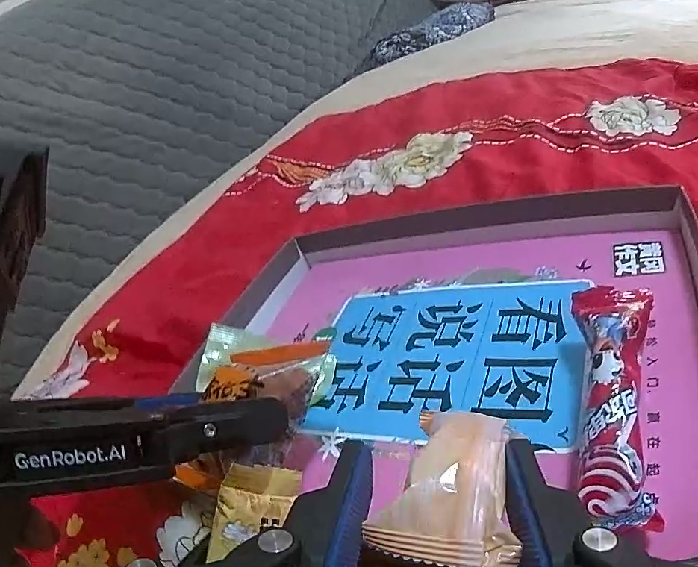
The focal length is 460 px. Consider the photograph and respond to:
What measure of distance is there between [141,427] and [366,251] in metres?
0.265

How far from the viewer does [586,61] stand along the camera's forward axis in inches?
22.22

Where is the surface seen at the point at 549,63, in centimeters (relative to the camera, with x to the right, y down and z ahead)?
(29.3, -35.5, 61.0)

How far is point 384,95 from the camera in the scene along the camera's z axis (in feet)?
2.612

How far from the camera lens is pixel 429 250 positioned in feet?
1.094

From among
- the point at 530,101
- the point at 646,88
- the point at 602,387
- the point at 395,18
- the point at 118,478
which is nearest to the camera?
the point at 118,478

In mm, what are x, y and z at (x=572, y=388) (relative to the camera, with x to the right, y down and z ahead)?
(100, 47, 185)

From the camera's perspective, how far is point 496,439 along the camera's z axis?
0.112 metres

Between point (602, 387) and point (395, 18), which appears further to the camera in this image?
point (395, 18)

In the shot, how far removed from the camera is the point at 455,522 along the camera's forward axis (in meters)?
0.091

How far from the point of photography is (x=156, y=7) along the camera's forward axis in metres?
0.793

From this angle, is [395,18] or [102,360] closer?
[102,360]

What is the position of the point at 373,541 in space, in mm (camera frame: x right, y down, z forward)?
(4, 61, 98)

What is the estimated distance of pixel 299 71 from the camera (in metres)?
1.071

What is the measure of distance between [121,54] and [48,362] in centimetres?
58.1

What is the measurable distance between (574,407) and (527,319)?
0.066m

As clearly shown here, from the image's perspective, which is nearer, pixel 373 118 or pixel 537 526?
pixel 537 526

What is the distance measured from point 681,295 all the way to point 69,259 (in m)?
0.790

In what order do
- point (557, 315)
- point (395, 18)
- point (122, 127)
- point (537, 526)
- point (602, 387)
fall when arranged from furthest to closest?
1. point (395, 18)
2. point (122, 127)
3. point (557, 315)
4. point (602, 387)
5. point (537, 526)

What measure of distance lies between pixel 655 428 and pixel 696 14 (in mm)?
1028

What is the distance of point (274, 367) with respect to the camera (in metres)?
0.204

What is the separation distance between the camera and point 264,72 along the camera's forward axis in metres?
0.991

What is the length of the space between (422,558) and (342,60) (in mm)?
1291
